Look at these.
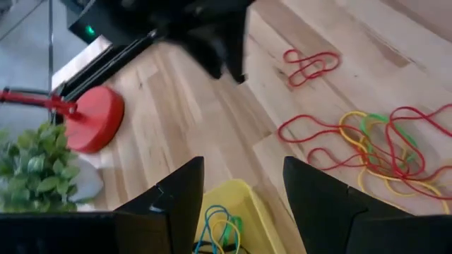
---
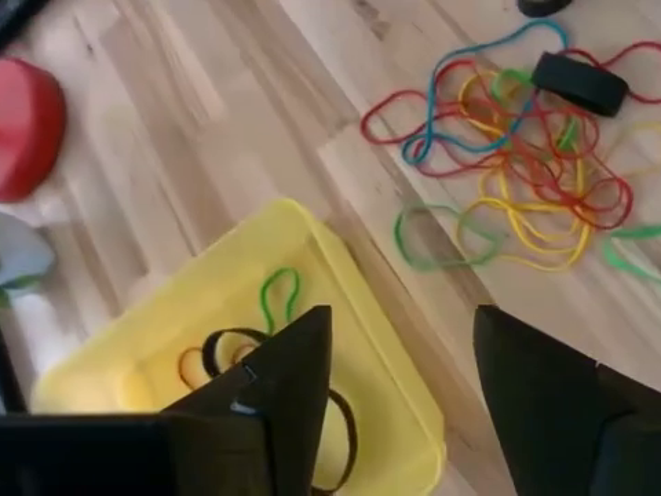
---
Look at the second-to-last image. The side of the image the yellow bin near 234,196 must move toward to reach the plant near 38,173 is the left.
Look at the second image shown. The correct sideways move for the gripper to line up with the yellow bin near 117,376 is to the left.
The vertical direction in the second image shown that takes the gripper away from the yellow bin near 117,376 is up.
